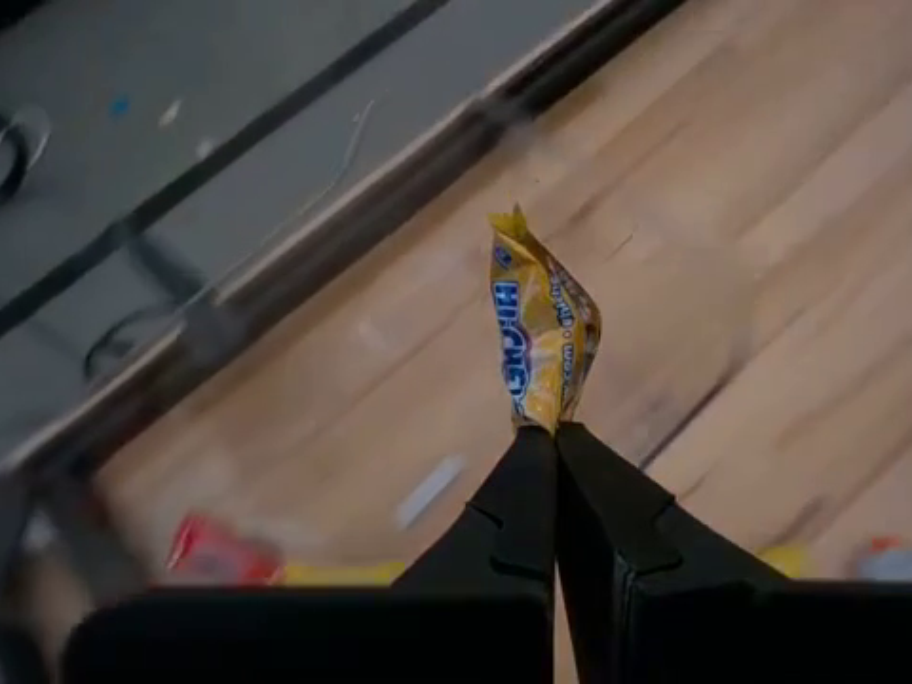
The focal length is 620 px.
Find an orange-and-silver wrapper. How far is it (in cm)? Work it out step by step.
Location: (546, 310)
Edge pixels: (499, 325), (597, 311)
Span in the image = √((597 - 499)² + (325 - 311)²) = 99 px
True span ≈ 1.9 cm
Depth = focal length × true span / span in the image = 620 × 1.9 / 99 = 11.9 cm
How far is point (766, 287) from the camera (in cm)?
30.2
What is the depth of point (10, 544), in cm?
28.0
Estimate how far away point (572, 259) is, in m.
0.32
